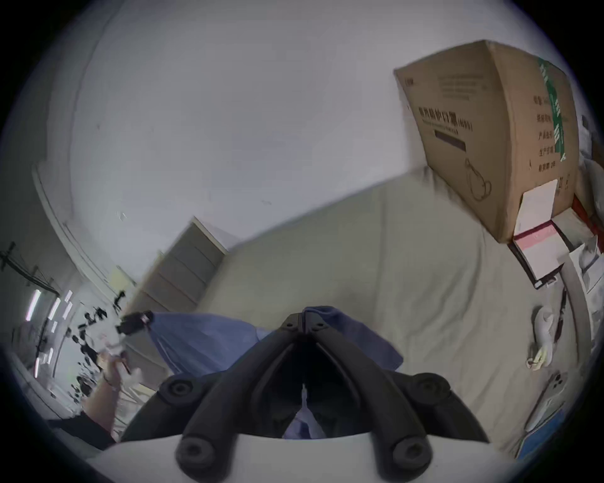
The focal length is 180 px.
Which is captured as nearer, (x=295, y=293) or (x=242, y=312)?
(x=295, y=293)

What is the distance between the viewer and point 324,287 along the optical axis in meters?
0.564

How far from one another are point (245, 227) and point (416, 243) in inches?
41.54

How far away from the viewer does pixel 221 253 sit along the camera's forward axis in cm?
131.9

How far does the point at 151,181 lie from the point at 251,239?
3.233 feet

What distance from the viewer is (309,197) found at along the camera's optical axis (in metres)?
0.985

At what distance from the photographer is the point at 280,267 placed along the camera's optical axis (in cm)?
78.0

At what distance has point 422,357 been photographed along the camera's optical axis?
26.5 centimetres

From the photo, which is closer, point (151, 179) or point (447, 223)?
point (447, 223)

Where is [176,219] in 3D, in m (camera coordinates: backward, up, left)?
(-1.271, 0.194, 1.072)

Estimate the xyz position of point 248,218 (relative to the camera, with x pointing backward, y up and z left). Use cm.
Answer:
(-115.3, 15.9, 36.0)

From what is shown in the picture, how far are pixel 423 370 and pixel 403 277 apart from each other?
0.819 ft

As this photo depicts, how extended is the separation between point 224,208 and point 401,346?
3.927 ft

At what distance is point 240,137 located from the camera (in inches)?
31.60

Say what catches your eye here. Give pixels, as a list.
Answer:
- fabric (356, 333)

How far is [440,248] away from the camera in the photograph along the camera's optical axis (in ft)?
1.359

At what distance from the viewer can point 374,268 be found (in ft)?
1.662

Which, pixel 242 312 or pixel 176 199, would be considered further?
pixel 176 199
